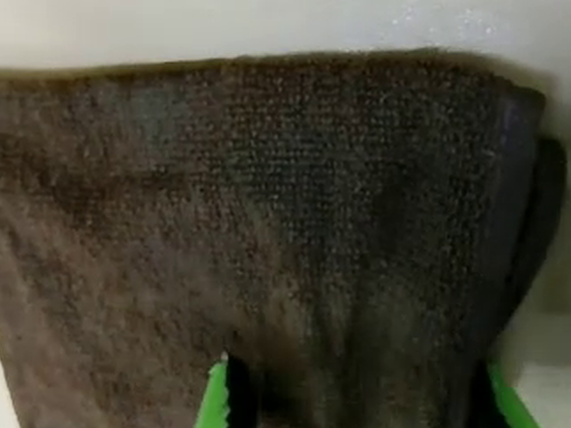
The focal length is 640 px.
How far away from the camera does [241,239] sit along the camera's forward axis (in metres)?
0.144

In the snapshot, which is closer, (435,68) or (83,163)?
(435,68)

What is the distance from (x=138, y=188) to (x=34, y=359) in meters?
0.083

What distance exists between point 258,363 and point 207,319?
17 mm

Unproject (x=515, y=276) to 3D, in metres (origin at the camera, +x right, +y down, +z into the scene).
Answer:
(0.047, 0.013, 0.128)

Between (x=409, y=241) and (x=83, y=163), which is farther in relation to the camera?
(x=83, y=163)

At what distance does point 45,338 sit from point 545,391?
0.142m

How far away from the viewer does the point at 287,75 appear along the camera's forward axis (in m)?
0.128

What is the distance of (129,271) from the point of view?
160mm

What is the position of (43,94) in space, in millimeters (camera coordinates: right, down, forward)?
(-60, -29, 149)

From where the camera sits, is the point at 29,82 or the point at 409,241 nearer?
the point at 409,241

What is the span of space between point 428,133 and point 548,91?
25mm

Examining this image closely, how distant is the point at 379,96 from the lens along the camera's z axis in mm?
121

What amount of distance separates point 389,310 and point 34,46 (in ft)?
0.359

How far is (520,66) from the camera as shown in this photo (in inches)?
4.59

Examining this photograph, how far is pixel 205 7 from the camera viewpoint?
0.135 m

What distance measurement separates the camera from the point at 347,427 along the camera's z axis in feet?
0.501

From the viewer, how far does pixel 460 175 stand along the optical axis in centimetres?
12.0

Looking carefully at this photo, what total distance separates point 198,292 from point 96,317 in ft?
0.121

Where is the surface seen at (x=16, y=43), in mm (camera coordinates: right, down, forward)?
(-71, -44, 156)

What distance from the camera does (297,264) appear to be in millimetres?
141
